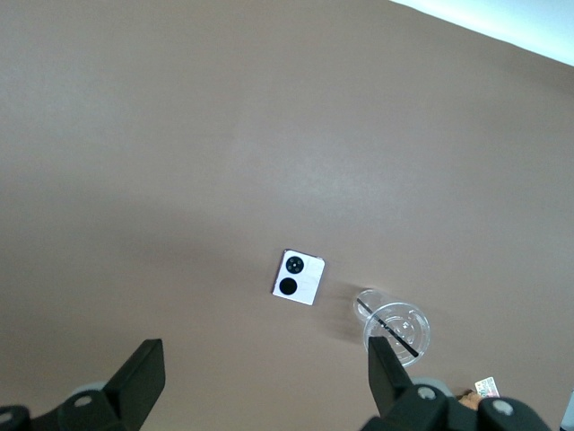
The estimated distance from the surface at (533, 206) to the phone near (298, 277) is 457 mm.
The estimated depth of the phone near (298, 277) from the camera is 616 mm.
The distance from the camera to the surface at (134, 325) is 620 mm.
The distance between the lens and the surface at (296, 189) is 618 mm.
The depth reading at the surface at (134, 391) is 121 mm.
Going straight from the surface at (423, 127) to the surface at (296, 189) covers 255 mm.
